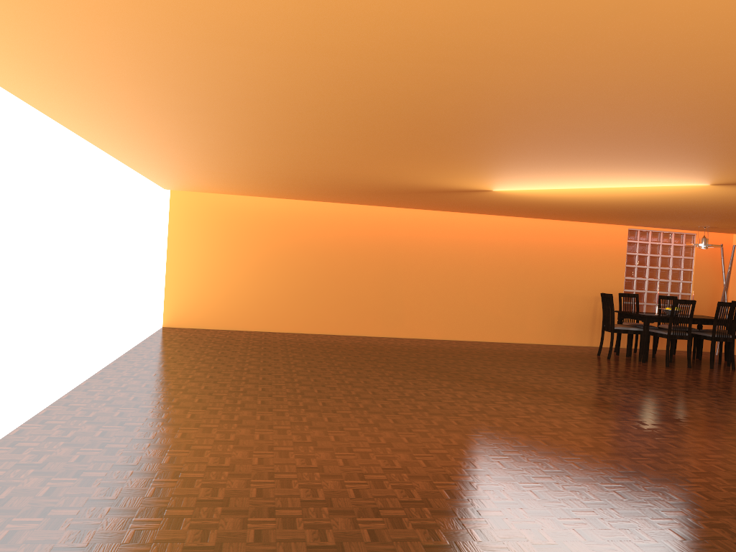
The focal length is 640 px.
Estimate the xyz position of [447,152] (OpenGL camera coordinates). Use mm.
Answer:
(491, 762, -3940)

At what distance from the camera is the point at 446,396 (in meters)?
4.97

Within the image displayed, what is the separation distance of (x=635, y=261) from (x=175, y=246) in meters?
6.37

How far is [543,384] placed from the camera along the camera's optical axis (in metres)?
5.78

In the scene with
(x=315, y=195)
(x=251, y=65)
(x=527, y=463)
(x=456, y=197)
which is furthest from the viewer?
(x=315, y=195)

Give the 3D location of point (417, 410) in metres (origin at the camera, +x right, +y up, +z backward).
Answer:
(0.34, -0.93, -4.44)

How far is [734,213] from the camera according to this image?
20.8 ft

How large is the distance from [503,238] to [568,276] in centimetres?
110

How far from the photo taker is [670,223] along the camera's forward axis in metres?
7.93

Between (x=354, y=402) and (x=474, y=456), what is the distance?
4.28 ft

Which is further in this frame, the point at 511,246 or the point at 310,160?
the point at 511,246

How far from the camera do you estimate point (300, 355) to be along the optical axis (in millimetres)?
6550

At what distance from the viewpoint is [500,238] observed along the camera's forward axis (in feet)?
28.9

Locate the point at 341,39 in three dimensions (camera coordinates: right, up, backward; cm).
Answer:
(-9, 75, -203)

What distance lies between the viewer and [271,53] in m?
2.22

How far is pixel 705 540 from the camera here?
2520 millimetres

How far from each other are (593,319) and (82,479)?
7717 mm

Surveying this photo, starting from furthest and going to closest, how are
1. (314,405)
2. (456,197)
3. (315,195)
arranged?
(315,195), (456,197), (314,405)

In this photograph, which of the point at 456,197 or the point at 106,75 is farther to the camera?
the point at 456,197

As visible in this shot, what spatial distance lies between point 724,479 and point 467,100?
2381mm

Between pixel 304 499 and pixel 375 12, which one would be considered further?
pixel 304 499

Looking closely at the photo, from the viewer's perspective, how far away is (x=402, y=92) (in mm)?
2611

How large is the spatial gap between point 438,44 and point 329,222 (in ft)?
21.2
